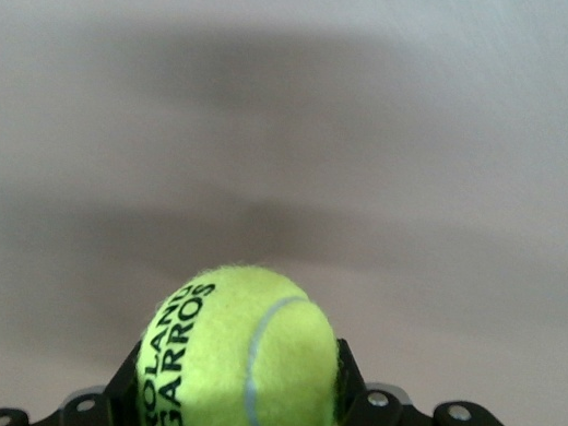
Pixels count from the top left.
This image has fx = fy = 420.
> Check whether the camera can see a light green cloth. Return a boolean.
False
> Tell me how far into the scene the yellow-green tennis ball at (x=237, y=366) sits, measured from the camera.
Roughly 0.111 m.
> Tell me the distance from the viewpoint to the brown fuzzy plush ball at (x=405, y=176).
No brown fuzzy plush ball in this image.
